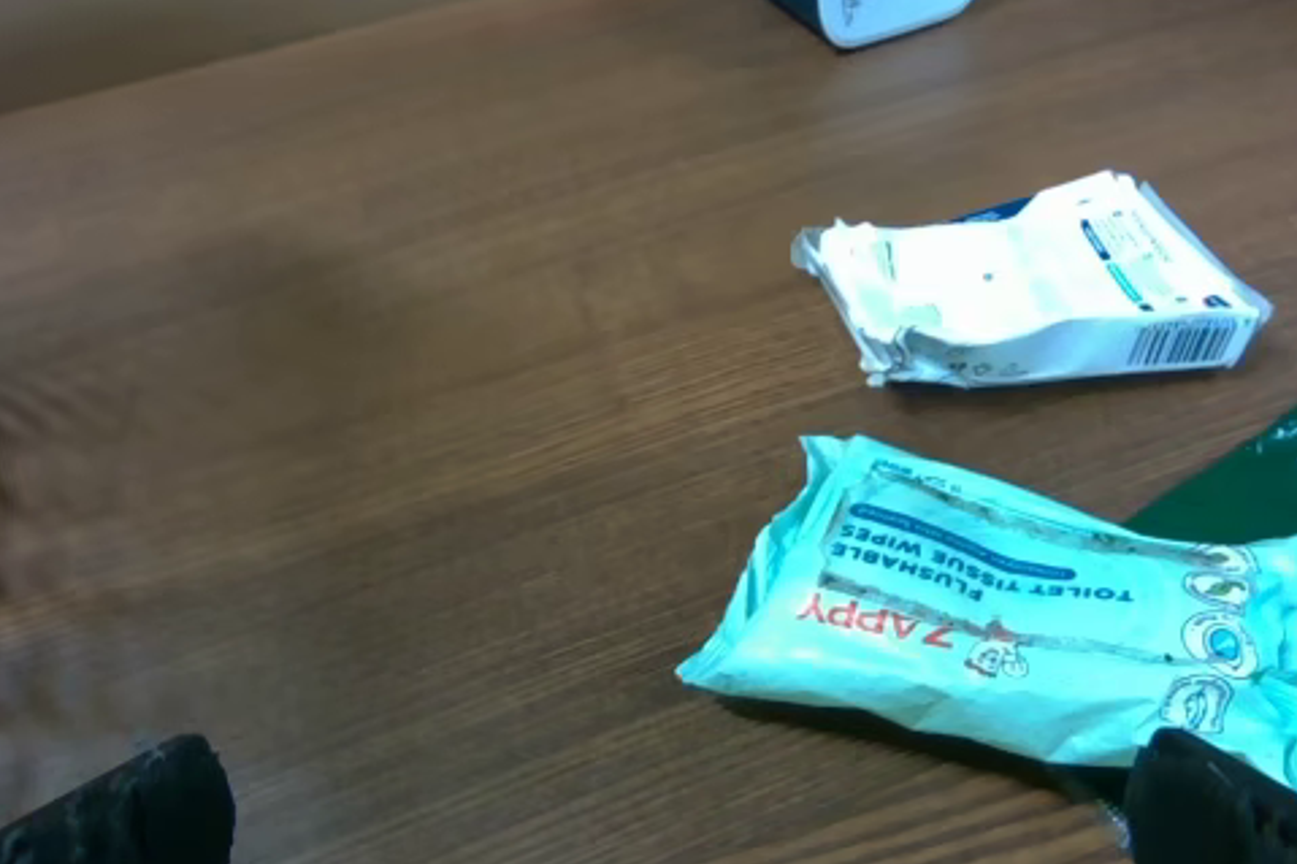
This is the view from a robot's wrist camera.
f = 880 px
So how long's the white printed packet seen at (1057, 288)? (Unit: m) 0.117
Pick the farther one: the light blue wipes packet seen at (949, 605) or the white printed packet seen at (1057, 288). white printed packet
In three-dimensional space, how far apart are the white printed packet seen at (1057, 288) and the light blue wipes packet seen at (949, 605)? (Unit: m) 0.127
